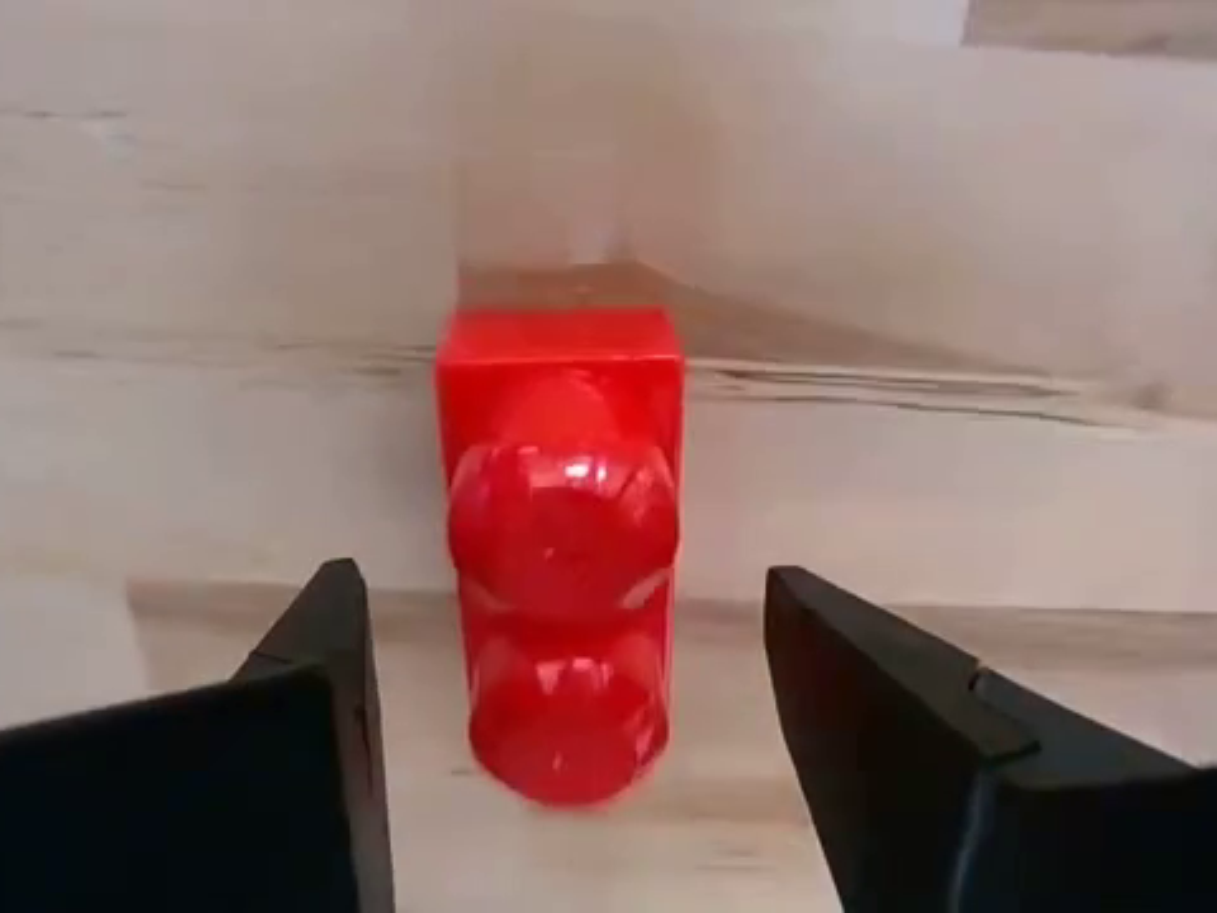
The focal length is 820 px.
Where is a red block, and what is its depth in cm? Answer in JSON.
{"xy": [553, 582], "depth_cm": 9.6}
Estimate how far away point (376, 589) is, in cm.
13.9
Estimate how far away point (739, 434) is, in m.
0.127
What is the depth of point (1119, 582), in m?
0.143
